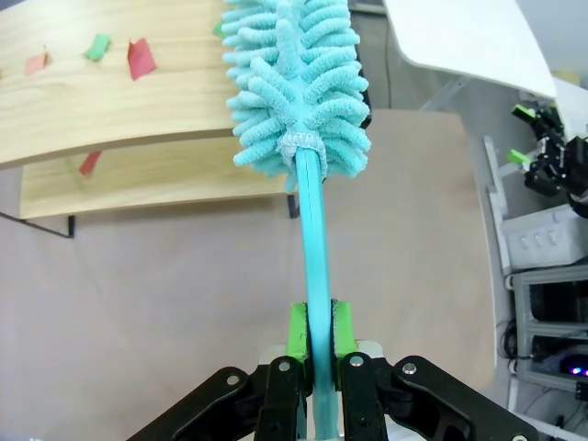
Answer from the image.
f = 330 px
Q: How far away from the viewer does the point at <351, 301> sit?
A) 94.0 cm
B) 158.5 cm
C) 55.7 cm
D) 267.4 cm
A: C)
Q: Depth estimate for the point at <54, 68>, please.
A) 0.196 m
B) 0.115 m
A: A)
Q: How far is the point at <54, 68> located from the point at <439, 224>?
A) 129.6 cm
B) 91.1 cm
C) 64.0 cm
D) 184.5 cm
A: C)
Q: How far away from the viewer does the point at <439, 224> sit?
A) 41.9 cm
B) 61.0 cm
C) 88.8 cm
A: B)
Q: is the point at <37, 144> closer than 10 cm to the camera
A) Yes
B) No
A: B)
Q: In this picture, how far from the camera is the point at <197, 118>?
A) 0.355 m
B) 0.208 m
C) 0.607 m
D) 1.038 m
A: B)
